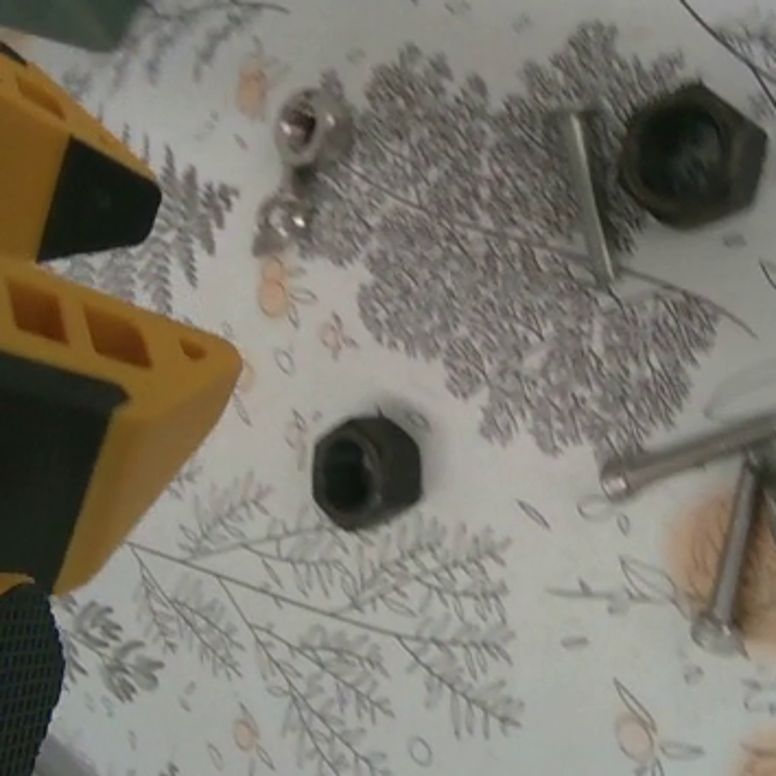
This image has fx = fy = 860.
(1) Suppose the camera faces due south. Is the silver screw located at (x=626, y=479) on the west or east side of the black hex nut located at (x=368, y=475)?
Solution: West.
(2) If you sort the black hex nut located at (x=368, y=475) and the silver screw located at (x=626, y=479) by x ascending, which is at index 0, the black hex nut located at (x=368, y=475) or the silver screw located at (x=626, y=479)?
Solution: The black hex nut.
